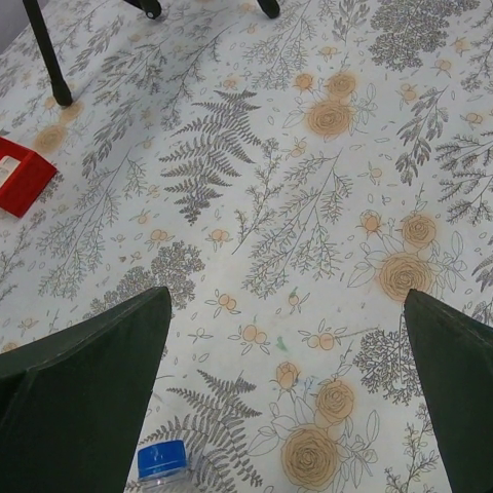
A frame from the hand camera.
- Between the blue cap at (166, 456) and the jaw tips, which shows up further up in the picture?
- The jaw tips.
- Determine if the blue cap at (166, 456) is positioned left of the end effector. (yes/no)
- Yes.
